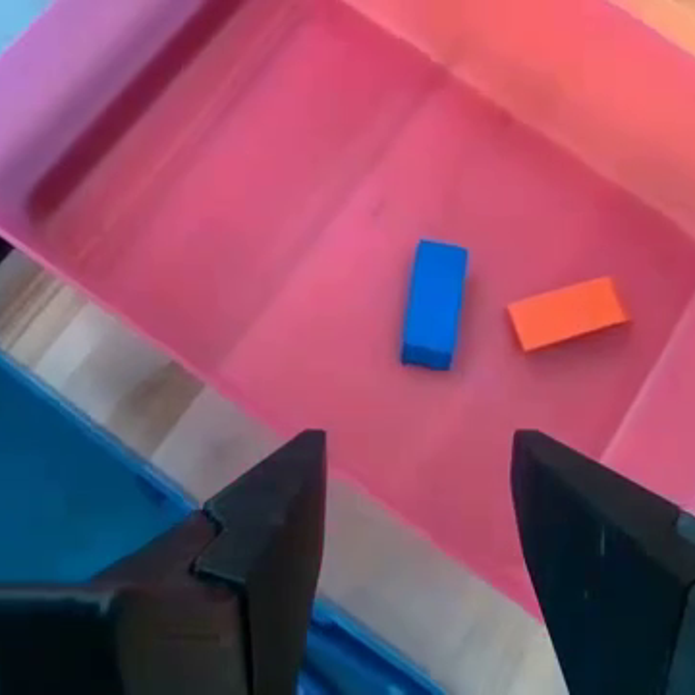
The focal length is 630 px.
After swapping the orange-red eraser at 564,311 with the blue eraser at 433,304, is the blue eraser at 433,304 on the left or right side of the orange-red eraser at 564,311, as seen by the camera? Return JSON.
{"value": "right"}
Which side of the orange-red eraser at 564,311, left or right from the camera's view, can a gripper come in from sideways with no risk of bumping the blue eraser at 433,304? Return JSON.
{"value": "right"}
